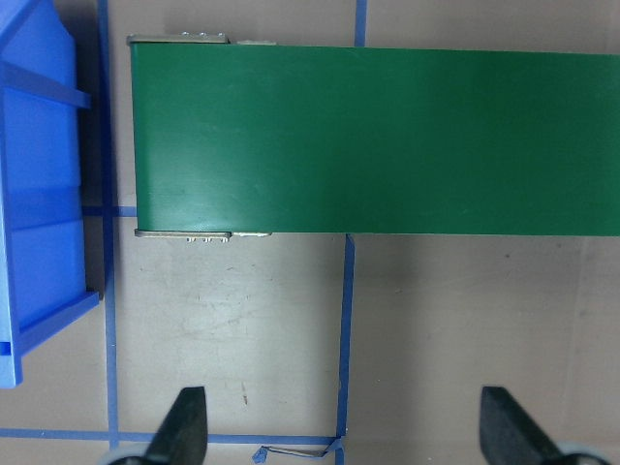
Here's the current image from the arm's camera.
Of the pair point (569, 138) and point (559, 340), the one farther out is point (559, 340).
Taking point (25, 237) as the reference, point (236, 288) is farther away by 0.113 m.
From the lens, point (204, 285) is about 0.453 m away.
Point (549, 324) and point (349, 151) differ in depth, and the closer of them is point (349, 151).
